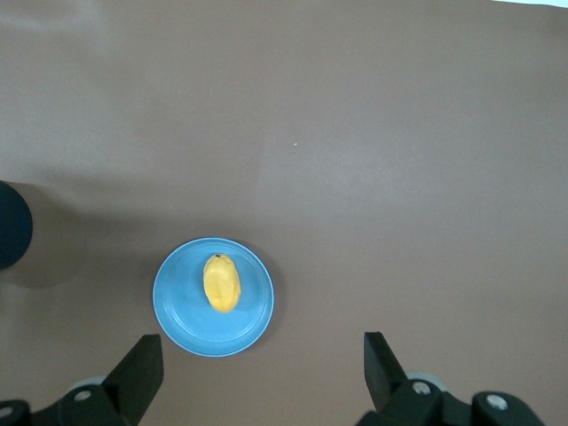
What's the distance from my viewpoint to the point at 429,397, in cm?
9.8 cm.
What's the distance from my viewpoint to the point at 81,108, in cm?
56.2 cm.
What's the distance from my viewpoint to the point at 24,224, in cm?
54.1 cm.
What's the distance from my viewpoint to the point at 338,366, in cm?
57.8 cm.
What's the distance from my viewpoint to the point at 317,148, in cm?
55.9 cm.
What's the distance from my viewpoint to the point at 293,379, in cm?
58.0 cm.
